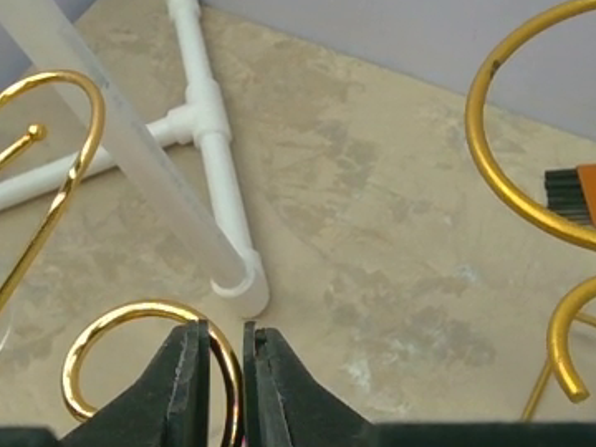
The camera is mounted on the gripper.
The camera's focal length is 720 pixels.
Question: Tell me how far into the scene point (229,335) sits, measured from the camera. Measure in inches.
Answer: It's about 4.9 in away.

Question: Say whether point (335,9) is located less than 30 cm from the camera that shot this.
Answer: No

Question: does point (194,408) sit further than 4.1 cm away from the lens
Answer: Yes

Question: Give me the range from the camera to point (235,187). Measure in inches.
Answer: Somewhere near 23.1 in.

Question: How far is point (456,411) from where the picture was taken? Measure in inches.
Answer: Close to 18.5 in.

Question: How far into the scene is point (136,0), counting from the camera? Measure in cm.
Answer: The camera is 79.6 cm from point (136,0).

